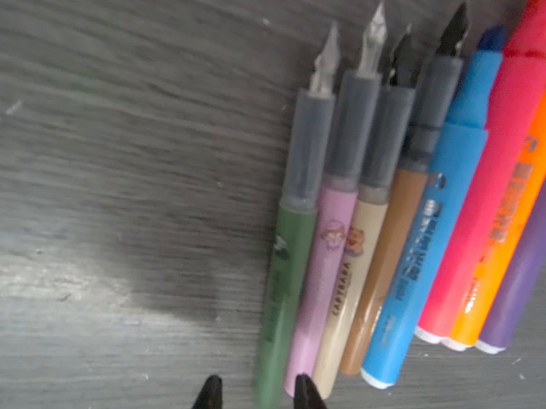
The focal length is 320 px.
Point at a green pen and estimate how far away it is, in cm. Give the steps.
Location: (298, 206)
Edge pixels: (277, 214), (315, 220)
Apparent size = √((315 - 277)² + (220 - 214)²) = 38 px
Real size ≈ 1.2 cm
Depth = focal length × real size / apparent size = 320 × 1.2 / 38 = 10.1 cm
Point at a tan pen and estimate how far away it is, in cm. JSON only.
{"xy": [445, 66], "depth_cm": 9.0}
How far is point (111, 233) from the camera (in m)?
0.089
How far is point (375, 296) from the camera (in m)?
0.113
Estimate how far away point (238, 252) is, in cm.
10.3
